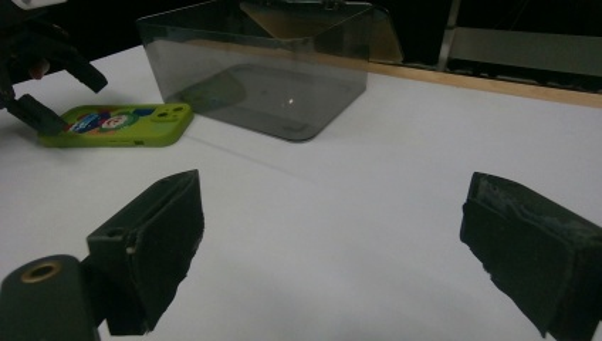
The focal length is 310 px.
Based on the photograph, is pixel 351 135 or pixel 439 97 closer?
pixel 351 135

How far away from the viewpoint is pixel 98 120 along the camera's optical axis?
34.6 centimetres

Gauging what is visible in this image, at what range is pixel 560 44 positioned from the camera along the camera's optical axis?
53.38 inches

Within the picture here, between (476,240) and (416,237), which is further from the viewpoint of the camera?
(416,237)

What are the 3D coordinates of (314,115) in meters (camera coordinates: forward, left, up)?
(0.294, -0.013, 0.052)

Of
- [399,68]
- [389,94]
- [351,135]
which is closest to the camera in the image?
[351,135]

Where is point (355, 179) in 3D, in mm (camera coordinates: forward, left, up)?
(257, -46, -8)

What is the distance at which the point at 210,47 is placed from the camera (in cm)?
29.5

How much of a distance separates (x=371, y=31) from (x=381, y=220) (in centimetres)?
23.5

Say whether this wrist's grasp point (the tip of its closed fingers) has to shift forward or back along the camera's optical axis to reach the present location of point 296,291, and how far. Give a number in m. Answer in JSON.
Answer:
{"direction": "forward", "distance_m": 0.067}

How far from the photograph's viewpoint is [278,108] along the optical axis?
0.290 m

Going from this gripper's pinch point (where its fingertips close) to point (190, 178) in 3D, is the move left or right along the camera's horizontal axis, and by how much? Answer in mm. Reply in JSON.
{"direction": "left", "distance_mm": 39}

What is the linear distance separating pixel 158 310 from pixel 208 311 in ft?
0.383

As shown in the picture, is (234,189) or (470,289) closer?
(470,289)

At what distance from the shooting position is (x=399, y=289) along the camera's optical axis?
6.98 inches

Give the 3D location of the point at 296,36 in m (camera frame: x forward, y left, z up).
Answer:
(0.438, 0.006, 0.190)

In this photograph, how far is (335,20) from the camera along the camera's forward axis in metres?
0.393

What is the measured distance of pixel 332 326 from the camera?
0.534 ft

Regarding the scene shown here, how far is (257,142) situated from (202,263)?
14.3 cm

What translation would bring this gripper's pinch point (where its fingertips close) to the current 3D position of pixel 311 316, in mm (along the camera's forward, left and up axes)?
(56, 3, -73)

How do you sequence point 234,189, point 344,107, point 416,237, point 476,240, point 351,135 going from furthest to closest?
point 344,107, point 351,135, point 234,189, point 416,237, point 476,240

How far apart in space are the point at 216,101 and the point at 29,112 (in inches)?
6.46

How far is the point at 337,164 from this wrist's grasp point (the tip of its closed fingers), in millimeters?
164

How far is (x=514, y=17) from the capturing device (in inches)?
59.73

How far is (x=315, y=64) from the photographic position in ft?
0.885

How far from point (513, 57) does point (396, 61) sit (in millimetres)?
1356

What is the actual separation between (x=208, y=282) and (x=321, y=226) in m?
0.082
